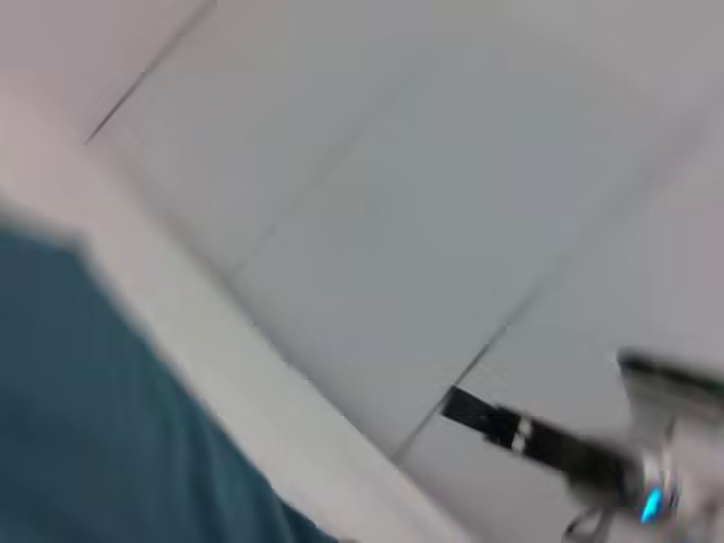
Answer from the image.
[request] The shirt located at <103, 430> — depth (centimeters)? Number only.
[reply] 42.8
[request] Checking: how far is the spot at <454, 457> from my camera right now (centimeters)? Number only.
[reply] 91.7
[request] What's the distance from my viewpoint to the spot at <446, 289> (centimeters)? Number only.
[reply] 96.9
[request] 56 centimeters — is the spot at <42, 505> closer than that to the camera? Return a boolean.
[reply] true
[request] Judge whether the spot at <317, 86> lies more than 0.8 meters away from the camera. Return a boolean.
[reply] true
